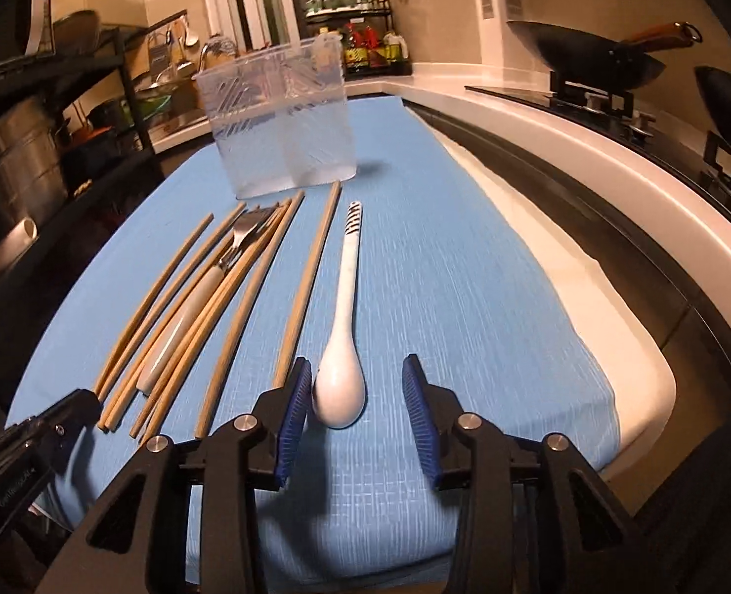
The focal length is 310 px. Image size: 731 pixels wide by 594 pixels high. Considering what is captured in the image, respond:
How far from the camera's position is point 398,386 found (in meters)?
0.127

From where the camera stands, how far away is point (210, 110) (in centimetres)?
24.0

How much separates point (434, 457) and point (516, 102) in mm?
523

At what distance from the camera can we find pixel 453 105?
41.0 centimetres

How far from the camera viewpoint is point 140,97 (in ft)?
2.664

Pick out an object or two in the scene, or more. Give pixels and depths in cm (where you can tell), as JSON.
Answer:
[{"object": "clear plastic utensil holder", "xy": [281, 122]}, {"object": "white spoon", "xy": [343, 334], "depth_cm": 13.9}]

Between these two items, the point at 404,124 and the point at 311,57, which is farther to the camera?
the point at 404,124

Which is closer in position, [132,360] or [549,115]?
[132,360]

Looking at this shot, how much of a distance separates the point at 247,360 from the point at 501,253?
0.165 metres

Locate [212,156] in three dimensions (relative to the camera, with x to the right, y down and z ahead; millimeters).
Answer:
(-312, -288, 519)

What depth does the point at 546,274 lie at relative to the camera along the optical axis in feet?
0.532

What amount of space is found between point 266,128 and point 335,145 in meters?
0.074

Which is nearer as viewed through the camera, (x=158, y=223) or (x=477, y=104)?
(x=158, y=223)

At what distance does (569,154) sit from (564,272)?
0.470ft

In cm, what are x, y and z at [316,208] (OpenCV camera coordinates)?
(-4.3, -7.9, 25.9)

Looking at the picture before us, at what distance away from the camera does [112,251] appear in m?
0.285

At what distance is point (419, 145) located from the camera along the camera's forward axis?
0.363 m

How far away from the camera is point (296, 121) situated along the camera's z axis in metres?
0.256
